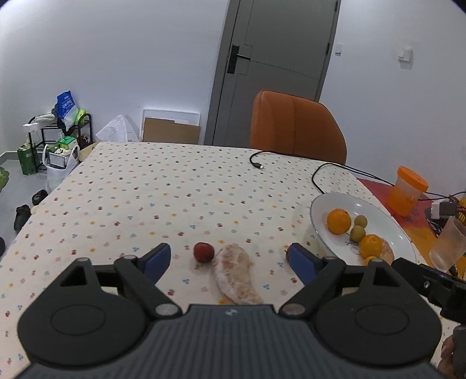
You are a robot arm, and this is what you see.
Question: If the orange-lidded cup had been mistakenly moved to exactly where the small red fruit at (x=203, y=252) is, which way would it need to go back in the image, right or left?
Answer: right

Question: To get the orange-lidded cup more centred, should the arm rotate the camera a bit right?
Answer: yes

Question: In photo terms, if a rope tied to the white plate at (x=381, y=224) is pulled leftwards, does the white plate at (x=381, y=224) move away from the centre or toward the centre?
Answer: toward the centre

Question: Someone ordered these by distance from the lens, farthest first: the small red fruit at (x=203, y=252), then the orange-lidded cup. Is that wrong or correct?
Answer: wrong

